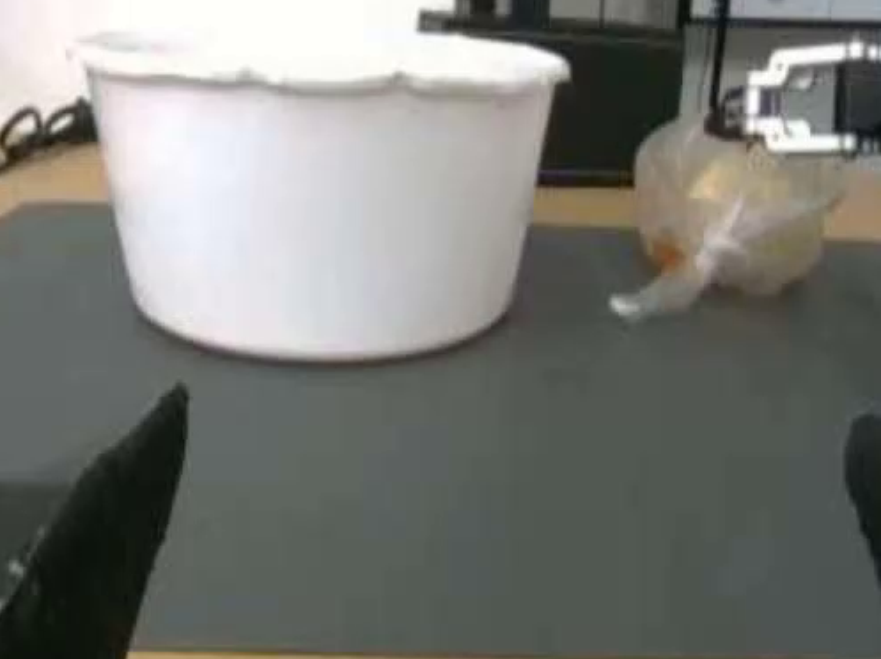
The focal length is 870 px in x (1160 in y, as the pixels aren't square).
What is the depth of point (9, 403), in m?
0.336
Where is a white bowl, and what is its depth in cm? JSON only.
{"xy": [321, 202], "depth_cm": 34.9}
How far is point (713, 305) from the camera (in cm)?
47.1
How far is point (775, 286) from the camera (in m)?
0.482
